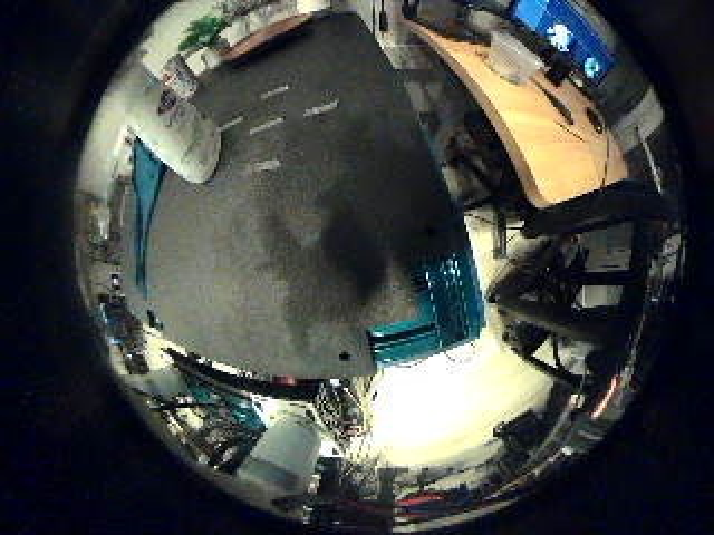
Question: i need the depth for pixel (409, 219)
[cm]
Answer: 13.7 centimetres

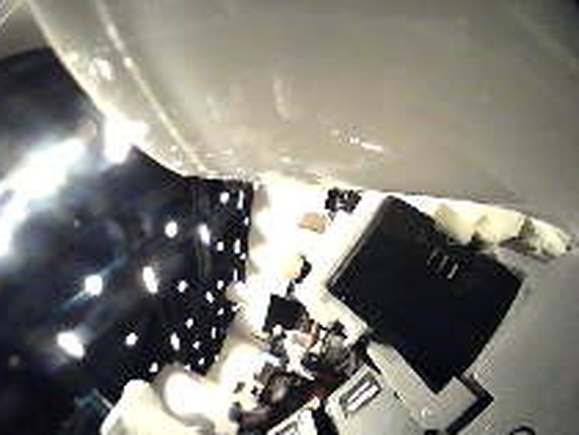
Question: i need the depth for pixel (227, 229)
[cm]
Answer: 582.3 centimetres

